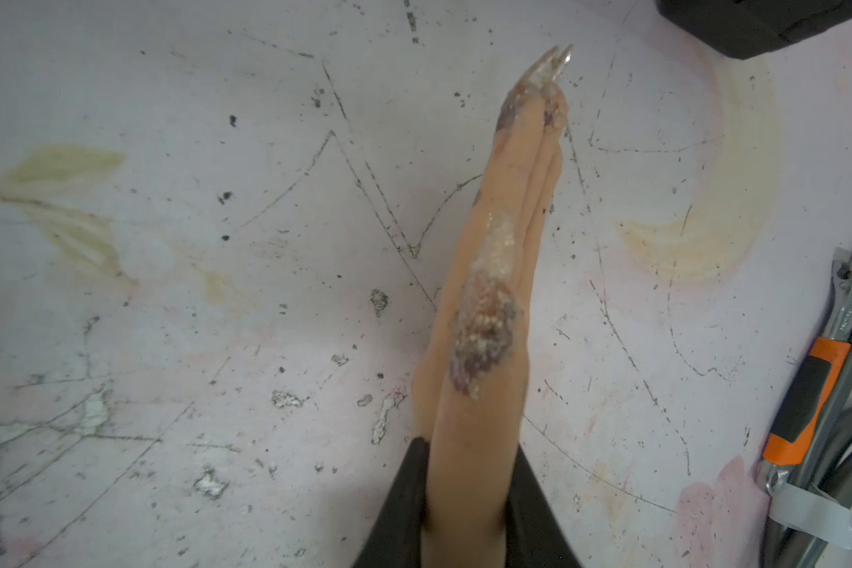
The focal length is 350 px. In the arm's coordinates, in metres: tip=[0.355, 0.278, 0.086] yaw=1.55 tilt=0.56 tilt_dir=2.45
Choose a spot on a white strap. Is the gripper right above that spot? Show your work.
White strap: pixel (809, 512)
Spot straight below the gripper: (408, 375)
Gap right in the picture ≈ 0.283 m
Gap up in the picture ≈ -0.120 m
Picture right, in the arm's axes = (cos(yaw), sin(yaw)) = (cos(1.55), sin(1.55)) = (0.021, 1.000)
Picture up, in the arm's axes = (-sin(yaw), cos(yaw)) = (-1.000, 0.021)
Move = gap right · picture right + gap up · picture up = 0.283 · (0.021, 1.000) + (-0.120) · (-1.000, 0.021) = (0.126, 0.280) m
Target = tip + move = (0.355, 0.278) + (0.126, 0.280) = (0.481, 0.558) m
Distance to move = √(0.126² + 0.280²) = 0.307 m
Lined up (within 0.02 m)? 0.307 ≥ 0.02, so no
